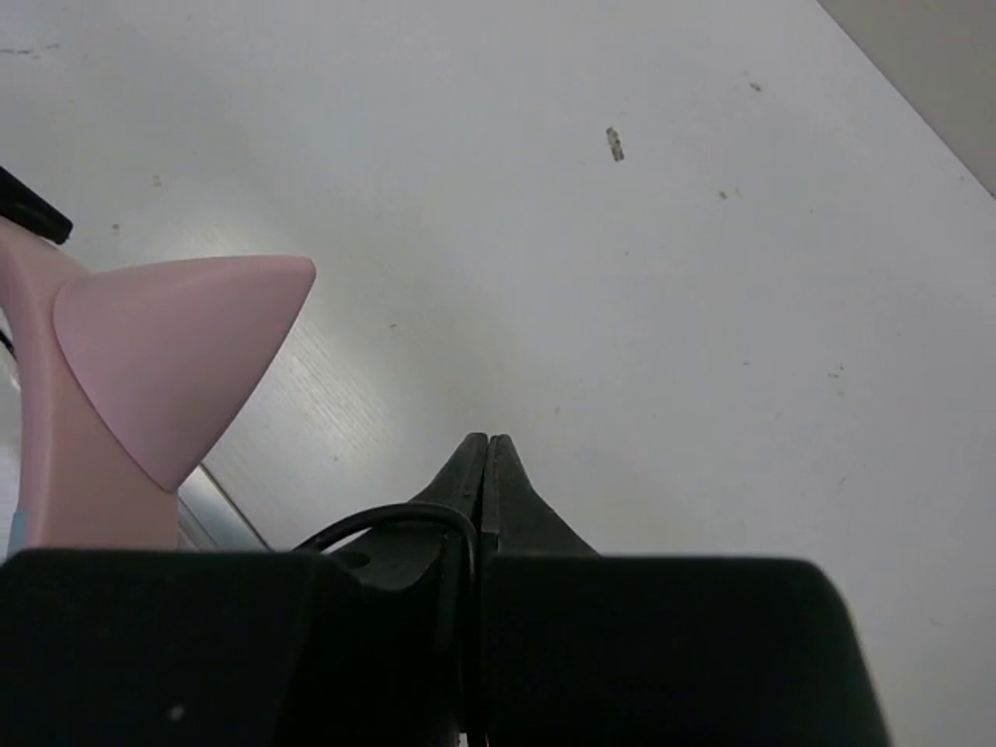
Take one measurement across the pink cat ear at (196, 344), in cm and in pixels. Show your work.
Real size ≈ 3.7 cm
Edges: (102, 274), (254, 388)
Size in pixels = √((254 - 102)² + (388 - 274)²) = 190 px
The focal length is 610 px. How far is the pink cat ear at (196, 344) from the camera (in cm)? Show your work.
Distance = focal length × real size / size in pixels = 610 × 3.7 / 190 = 11.9 cm
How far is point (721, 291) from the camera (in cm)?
48.4
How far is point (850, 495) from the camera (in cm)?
46.4
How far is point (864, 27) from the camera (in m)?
0.59
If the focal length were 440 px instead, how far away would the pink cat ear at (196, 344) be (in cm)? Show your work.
Distance = focal length × real size / size in pixels = 440 × 3.7 / 190 = 8.6 cm
